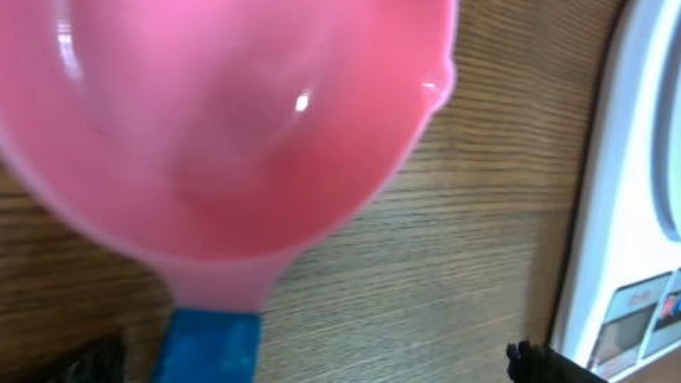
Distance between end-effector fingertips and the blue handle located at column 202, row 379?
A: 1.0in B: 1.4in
A
